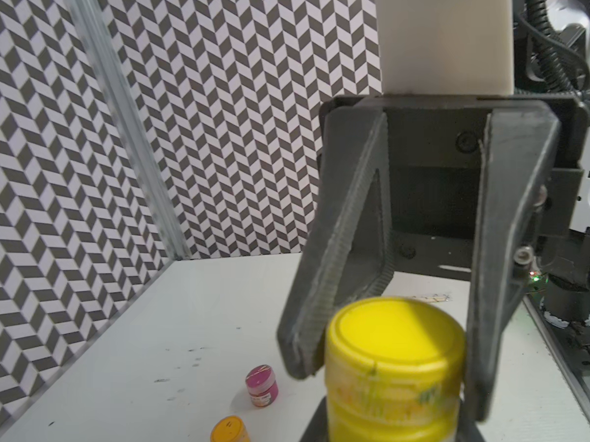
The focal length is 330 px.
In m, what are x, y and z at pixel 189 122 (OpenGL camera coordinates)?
(-0.203, 0.190, -0.747)

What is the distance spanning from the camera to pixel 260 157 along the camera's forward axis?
74.3 cm

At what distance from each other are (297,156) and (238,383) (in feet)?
1.392

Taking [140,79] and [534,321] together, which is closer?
[534,321]

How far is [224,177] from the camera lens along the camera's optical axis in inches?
30.73

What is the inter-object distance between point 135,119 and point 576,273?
80.6 cm

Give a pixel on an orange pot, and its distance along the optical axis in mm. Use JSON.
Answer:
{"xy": [231, 440], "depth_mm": 372}

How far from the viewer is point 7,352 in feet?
1.785

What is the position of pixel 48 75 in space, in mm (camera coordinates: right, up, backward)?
(-372, 215, -628)

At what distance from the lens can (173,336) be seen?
2.007 feet

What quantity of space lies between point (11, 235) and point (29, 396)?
0.211m

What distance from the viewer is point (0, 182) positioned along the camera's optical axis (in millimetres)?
558

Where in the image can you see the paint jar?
[390,426]

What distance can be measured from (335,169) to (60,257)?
0.646m

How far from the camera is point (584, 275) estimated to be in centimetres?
32.5

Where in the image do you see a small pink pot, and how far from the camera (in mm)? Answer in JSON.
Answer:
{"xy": [262, 384], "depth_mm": 424}

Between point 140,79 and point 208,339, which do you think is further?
point 140,79

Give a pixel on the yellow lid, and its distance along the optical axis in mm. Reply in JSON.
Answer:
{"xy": [394, 338], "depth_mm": 75}

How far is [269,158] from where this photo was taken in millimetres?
739

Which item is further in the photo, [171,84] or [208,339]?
[171,84]

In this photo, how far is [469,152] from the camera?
0.333 feet
